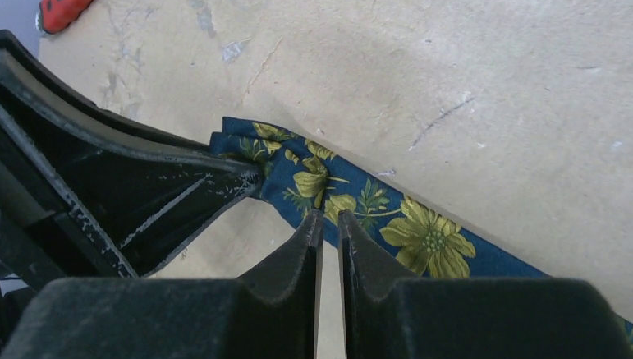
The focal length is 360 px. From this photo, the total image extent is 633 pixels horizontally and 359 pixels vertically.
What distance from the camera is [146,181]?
156 millimetres

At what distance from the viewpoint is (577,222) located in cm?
12.7

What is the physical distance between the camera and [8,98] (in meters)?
0.110

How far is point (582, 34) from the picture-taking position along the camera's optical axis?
121 mm

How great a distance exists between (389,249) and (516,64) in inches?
3.60

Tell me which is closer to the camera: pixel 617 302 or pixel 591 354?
pixel 591 354

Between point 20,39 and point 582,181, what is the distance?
0.578m

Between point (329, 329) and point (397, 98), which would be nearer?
point (397, 98)

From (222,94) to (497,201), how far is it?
18.1cm

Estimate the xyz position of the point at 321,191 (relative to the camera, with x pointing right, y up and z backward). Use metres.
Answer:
(0.003, -0.006, -0.178)

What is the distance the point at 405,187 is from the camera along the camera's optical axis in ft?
0.549

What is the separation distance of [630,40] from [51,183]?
0.200m

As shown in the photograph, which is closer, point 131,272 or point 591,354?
point 591,354

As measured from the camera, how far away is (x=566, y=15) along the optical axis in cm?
12.4

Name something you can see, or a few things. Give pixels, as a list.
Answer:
- tie (405,231)

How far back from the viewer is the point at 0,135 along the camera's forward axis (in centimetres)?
11.0

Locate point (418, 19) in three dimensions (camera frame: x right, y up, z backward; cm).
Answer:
(4.6, 7.2, -15.7)

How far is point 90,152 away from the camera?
13.1 centimetres
